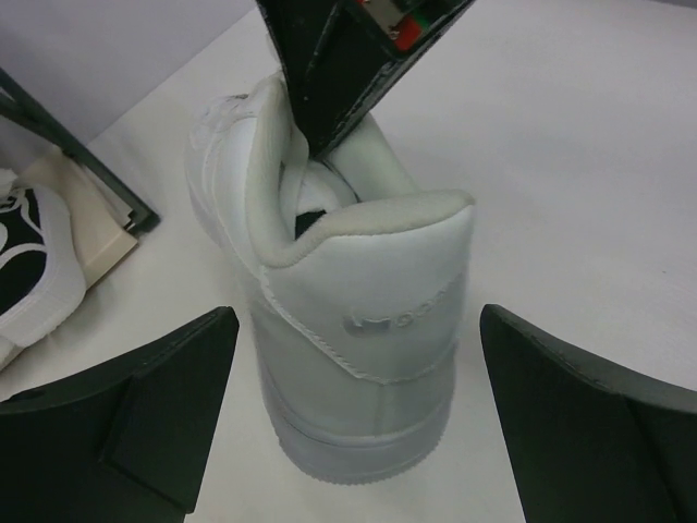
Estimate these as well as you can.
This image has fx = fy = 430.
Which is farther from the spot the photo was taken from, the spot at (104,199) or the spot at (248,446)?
Of the spot at (104,199) and the spot at (248,446), the one with the larger depth is the spot at (104,199).

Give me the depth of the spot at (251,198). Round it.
The spot at (251,198) is at a depth of 0.14 metres.

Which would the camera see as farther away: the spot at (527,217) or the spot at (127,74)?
For the spot at (527,217) versus the spot at (127,74), the deeper object is the spot at (127,74).

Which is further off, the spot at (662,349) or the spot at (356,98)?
Ranking the spot at (662,349) and the spot at (356,98) by depth, the farther comes out as the spot at (662,349).

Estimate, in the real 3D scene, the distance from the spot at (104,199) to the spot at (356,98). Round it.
In the real scene, the spot at (104,199) and the spot at (356,98) are separated by 0.44 metres, point to point.

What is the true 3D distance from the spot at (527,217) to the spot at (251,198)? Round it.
In the real scene, the spot at (527,217) and the spot at (251,198) are separated by 0.26 metres, point to point.

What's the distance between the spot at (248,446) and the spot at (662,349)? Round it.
As the crow flies, the spot at (248,446) to the spot at (662,349) is 0.29 metres.

